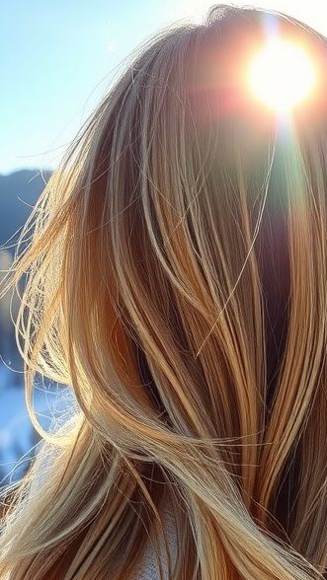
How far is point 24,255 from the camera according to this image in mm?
729

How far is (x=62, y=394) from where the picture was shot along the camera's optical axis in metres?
1.05

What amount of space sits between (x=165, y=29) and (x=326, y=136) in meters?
0.27

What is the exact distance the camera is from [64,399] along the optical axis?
1.05 m

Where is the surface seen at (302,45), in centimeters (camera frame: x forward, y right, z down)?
(65, 15, -26)

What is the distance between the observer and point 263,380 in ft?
2.04

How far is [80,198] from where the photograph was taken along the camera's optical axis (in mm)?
655

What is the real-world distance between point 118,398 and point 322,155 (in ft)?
1.06

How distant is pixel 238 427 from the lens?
61 cm

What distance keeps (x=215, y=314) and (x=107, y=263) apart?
133 mm

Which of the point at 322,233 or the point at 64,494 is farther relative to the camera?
the point at 64,494

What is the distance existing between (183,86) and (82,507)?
1.58 feet

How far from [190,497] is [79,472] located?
19 cm

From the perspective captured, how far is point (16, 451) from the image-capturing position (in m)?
24.1

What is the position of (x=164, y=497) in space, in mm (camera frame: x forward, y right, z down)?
(692, 1, 245)

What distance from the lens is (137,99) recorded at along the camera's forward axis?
0.65m

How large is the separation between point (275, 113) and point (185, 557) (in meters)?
0.47

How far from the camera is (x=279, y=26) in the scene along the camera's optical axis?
0.67 meters

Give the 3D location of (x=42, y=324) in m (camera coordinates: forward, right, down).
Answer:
(0.74, -0.15, 0.04)
